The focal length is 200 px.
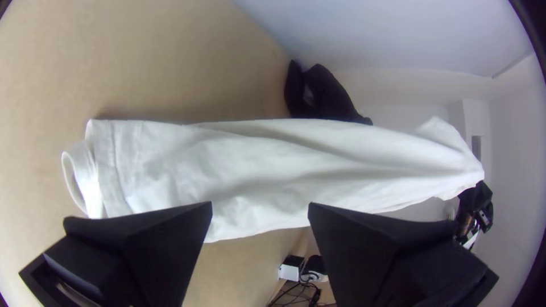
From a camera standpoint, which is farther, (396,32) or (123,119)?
(396,32)

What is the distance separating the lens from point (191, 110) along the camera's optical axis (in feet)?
0.819

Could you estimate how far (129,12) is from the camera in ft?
0.467

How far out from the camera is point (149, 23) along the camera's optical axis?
171 mm

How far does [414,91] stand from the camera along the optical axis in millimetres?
996

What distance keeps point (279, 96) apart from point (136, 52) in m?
0.397

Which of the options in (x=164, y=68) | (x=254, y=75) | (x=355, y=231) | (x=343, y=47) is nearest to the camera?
(x=355, y=231)

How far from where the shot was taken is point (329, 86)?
20.36 inches

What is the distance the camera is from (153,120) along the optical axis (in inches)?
7.74

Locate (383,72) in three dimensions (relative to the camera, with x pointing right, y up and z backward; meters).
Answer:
(0.727, 0.497, -0.906)

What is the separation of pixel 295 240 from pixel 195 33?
2.174 ft

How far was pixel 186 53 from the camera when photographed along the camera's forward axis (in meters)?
0.231

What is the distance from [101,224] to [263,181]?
14.1cm

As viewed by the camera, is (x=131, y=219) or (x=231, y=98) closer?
(x=131, y=219)

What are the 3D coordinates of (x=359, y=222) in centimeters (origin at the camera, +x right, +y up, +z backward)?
(3.6, -2.3, -6.1)

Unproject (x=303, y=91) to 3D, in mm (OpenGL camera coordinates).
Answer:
(125, 184, -523)

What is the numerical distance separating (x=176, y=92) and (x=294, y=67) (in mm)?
450

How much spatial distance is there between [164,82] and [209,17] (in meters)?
0.157

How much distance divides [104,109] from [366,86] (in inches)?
53.41

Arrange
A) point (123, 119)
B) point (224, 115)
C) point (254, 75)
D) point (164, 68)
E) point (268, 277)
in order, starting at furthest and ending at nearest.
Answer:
1. point (268, 277)
2. point (254, 75)
3. point (224, 115)
4. point (164, 68)
5. point (123, 119)

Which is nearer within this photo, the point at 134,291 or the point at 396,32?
the point at 134,291

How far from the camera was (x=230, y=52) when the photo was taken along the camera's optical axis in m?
0.316

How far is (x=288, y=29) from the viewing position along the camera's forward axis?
1.918 feet
